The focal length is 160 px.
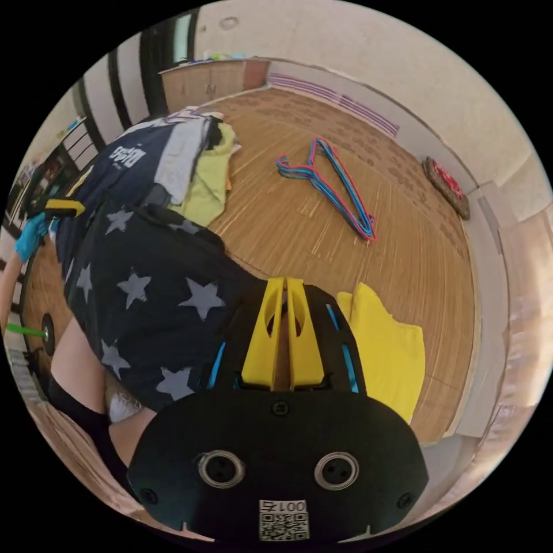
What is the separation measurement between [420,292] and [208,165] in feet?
2.373

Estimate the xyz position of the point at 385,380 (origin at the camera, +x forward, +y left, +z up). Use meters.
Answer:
(0.178, -0.156, -0.145)

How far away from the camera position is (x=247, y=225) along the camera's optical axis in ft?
1.151

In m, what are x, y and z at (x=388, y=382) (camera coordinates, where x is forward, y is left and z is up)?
(0.178, -0.164, -0.150)

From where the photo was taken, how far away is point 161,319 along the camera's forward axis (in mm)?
232

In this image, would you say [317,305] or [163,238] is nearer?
[317,305]

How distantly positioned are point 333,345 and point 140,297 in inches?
12.56

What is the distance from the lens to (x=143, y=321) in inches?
8.64

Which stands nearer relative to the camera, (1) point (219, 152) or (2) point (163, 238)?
(2) point (163, 238)

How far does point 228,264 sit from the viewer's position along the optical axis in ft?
0.968

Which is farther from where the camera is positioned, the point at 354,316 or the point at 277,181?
the point at 277,181

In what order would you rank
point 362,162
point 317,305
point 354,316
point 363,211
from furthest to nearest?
point 362,162 → point 363,211 → point 354,316 → point 317,305

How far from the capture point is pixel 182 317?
24.5 centimetres

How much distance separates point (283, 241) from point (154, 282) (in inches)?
11.03

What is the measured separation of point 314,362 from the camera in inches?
2.52

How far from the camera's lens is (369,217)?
412 millimetres

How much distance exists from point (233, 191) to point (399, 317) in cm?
56.3

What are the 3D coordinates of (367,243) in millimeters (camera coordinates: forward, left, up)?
(410, -251, 106)

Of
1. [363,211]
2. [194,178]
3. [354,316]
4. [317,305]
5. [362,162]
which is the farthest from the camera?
[362,162]

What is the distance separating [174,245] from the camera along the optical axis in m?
0.261

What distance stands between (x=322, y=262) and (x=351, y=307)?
5.76 inches

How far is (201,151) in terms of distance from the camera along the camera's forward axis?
0.299 metres

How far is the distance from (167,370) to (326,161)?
755mm
